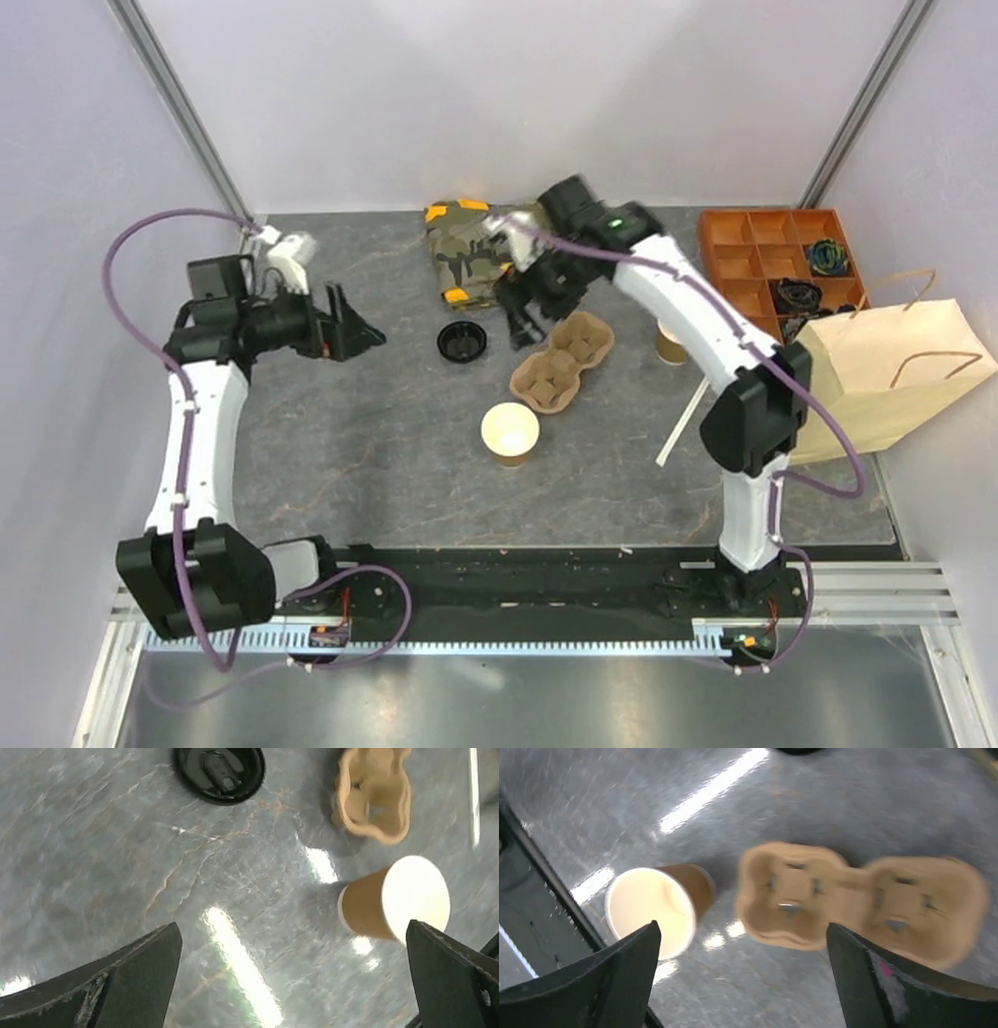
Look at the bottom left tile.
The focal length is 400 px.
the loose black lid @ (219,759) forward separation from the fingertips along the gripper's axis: 26.3 centimeters
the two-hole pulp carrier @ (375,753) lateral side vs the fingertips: Right
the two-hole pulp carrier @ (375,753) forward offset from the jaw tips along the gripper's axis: 31.5 centimeters
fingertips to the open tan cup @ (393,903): 23.9 centimeters
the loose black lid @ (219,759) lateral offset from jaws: Left by 7.4 centimeters
